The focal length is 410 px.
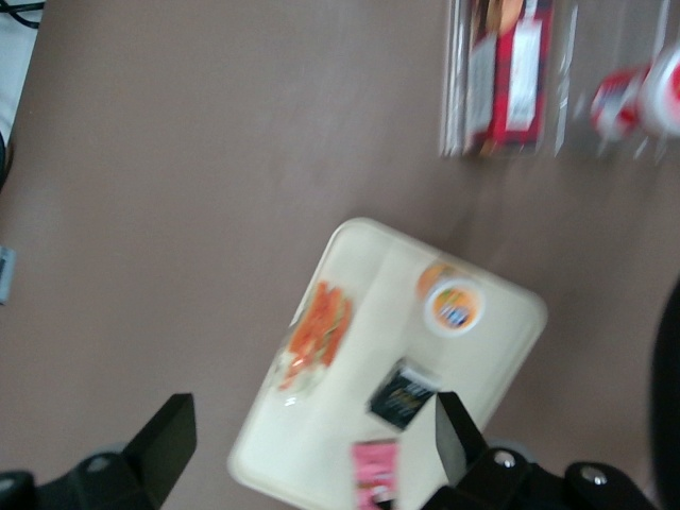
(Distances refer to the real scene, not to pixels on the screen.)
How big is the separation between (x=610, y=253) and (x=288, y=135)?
1.269ft

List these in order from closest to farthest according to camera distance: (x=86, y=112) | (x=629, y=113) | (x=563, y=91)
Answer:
(x=629, y=113)
(x=563, y=91)
(x=86, y=112)

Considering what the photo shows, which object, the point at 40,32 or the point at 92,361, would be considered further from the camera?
the point at 92,361

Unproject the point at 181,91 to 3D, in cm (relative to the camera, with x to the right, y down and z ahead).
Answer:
(-17.9, -18.0, 44.6)

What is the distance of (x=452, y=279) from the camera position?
0.39 meters

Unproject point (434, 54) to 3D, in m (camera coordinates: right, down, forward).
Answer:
(0.094, -0.211, 0.427)

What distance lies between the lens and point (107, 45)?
439mm

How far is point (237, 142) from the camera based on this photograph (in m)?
0.45

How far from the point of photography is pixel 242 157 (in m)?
0.46

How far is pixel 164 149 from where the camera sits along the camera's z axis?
1.506ft

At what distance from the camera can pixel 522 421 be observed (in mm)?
509

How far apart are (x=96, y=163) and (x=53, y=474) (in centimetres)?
43.0

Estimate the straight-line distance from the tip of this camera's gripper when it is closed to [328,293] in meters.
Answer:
0.32

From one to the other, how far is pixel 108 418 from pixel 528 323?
54.6cm

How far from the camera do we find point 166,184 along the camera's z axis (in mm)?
467

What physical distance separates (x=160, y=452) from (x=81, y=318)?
0.48 metres

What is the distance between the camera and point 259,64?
1.432 ft

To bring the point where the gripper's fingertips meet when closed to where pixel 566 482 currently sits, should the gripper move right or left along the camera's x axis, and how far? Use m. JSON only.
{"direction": "right", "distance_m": 0.060}

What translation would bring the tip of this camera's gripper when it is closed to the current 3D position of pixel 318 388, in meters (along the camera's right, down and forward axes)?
(-0.023, 0.113, 0.356)

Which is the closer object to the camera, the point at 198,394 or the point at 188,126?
the point at 188,126

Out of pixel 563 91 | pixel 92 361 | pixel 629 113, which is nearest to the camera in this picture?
pixel 629 113

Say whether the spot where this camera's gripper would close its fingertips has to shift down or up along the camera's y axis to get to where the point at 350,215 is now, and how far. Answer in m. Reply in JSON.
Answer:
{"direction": "up", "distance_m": 0.099}

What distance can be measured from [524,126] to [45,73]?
1.641 ft

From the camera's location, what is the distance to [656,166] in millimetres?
440

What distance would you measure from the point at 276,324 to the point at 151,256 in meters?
0.17

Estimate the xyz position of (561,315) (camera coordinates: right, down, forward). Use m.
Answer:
(0.255, 0.070, 0.479)

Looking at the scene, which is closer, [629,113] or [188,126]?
[629,113]
